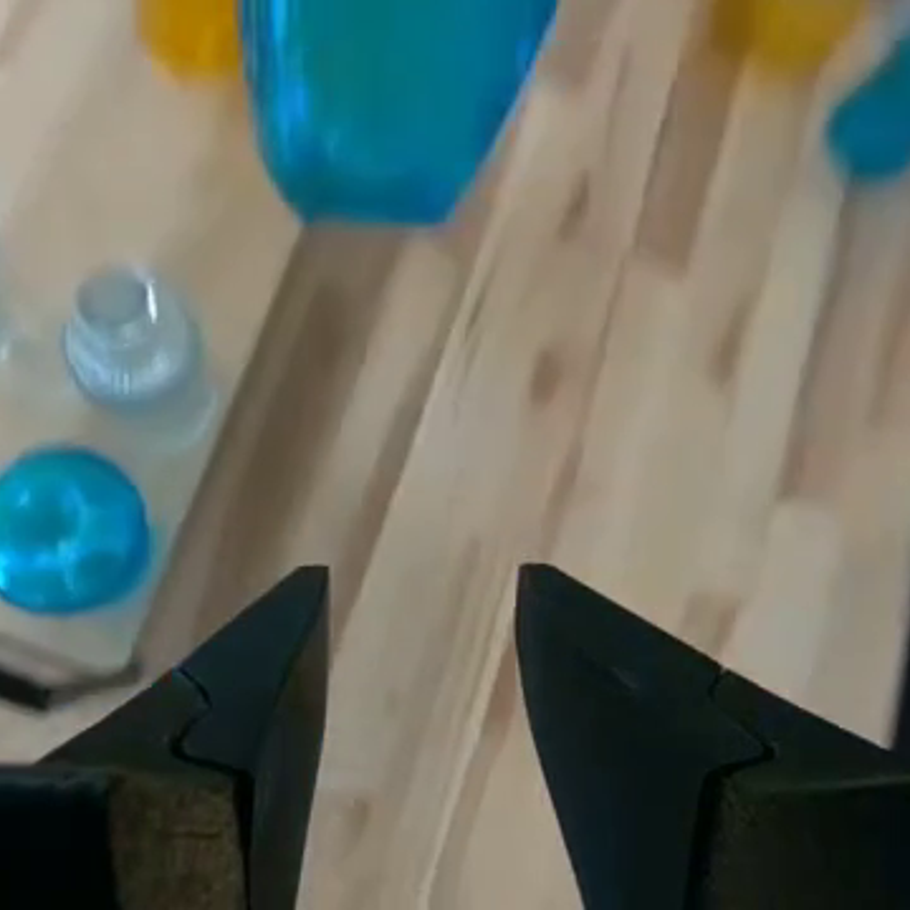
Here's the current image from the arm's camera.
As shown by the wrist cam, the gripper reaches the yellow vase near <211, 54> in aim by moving up.
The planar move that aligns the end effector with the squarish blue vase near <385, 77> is 5mm to the left and 73mm up.
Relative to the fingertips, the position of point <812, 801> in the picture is lower.
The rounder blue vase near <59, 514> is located 250mm from the end effector's fingertips.
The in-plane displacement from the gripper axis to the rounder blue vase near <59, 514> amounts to 130mm to the left and 75mm down.
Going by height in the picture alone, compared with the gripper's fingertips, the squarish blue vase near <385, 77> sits higher.
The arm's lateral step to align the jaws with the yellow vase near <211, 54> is 96mm to the left.
